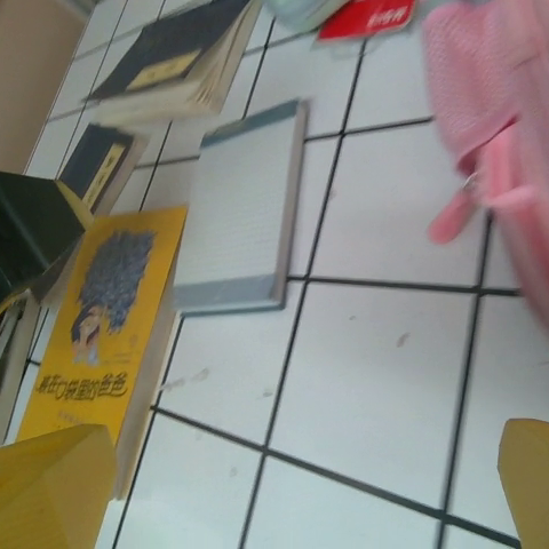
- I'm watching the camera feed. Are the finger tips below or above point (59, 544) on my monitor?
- The finger tips appear above point (59, 544) in the image.
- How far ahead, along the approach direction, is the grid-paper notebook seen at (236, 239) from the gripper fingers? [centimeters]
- Moving straight along its axis, the tool tip reaches the level of the grid-paper notebook seen at (236, 239) after 21.8cm.
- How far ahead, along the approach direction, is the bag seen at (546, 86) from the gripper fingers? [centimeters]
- Moving straight along its axis, the tool tip reaches the level of the bag after 10.4cm.
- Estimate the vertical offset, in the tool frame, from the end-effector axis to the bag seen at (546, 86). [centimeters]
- In the tool frame, the vertical correction needed to align with the bag seen at (546, 86) is 6.3cm up.
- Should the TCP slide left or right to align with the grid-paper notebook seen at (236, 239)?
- In this image, the grid-paper notebook seen at (236, 239) sits on the gripper's left.
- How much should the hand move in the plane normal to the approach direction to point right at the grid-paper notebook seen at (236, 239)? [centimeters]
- The in-plane displacement from the gripper axis to the grid-paper notebook seen at (236, 239) amounts to 4.3cm to the left and 4.0cm down.
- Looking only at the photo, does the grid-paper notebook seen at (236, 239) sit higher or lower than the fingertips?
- The grid-paper notebook seen at (236, 239) is higher in the photo.
